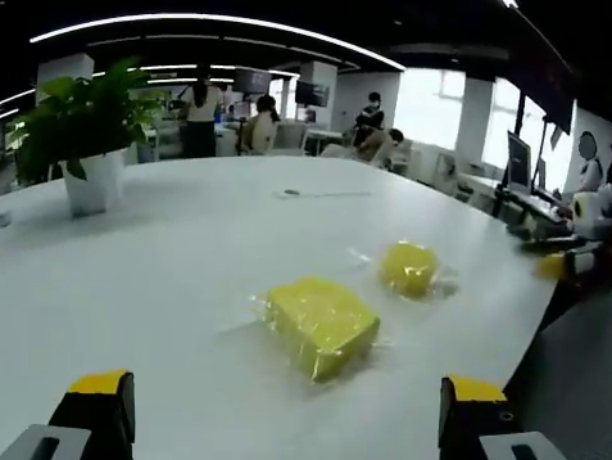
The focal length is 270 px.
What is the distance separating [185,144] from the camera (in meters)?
2.528

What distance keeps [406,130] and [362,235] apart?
509.6cm

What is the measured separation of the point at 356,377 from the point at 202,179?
0.667m

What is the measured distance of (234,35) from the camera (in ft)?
13.115

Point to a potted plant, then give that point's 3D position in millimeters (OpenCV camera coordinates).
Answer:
(85, 134), at (-412, -193, 363)

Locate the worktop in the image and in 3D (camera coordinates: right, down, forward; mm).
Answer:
(57, 301), at (-291, 78, 209)

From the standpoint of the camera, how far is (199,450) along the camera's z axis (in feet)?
0.414

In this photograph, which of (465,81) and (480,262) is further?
(465,81)

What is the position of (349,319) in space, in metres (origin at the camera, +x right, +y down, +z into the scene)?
(0.038, 0.076, 0.222)

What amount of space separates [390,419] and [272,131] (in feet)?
8.992

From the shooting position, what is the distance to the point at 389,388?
0.198 meters

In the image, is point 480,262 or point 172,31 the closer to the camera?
point 480,262

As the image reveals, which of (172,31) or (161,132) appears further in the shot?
(172,31)

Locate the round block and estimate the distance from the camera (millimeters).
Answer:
(411, 266), 338 millimeters

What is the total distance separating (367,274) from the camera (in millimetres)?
371

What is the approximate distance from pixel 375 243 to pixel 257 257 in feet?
0.709

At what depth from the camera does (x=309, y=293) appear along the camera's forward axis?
0.249 metres

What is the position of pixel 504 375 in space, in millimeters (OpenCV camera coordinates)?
(225, 154, 206)

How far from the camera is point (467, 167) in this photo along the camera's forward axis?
3.853 meters

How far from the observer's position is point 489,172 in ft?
11.663

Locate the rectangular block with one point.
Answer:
(321, 324)
